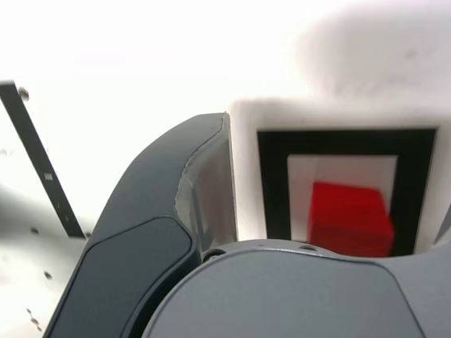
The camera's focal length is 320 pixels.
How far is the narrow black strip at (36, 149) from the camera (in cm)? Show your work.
True size ≈ 14.8 cm
Edges: (3, 81), (79, 237)
Size in the image = sqrt((79 - 3)^2 + (237 - 81)^2) = 174 px
Distance = focal length * true size / size in the image = 320 * 14.8 / 174 = 27.2 cm
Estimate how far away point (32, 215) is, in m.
0.292
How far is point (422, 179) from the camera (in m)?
0.180
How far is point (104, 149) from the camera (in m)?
0.231
